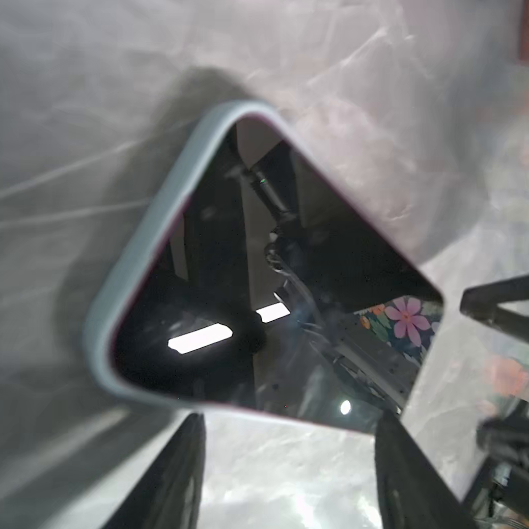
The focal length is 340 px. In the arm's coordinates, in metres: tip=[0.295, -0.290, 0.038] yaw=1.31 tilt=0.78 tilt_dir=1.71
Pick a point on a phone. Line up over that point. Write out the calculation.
Phone: at (259, 306)
Spot straight below the gripper: (290, 432)
Error right in the picture: about 0.005 m (measured in the arm's xy plane; from this camera angle, the point appears left of the landing spot)
Error up in the picture: about 0.027 m
Picture right, in the arm's axes = (cos(yaw), sin(yaw)) = (cos(1.31), sin(1.31)) = (0.258, 0.966)
Picture up, in the arm's axes = (-sin(yaw), cos(yaw)) = (-0.966, 0.258)
Move = error right * picture right + error up * picture up = 0.005 * (0.258, 0.966) + 0.027 * (-0.966, 0.258) = (-0.025, 0.012) m
Target = tip + move = (0.295, -0.290) + (-0.025, 0.012) = (0.270, -0.278) m
Distance to move = sqrt((-0.025)^2 + 0.012^2) = 0.028 m
Lined up before the move (within 0.02 m)? 0.028 >= 0.02, so no
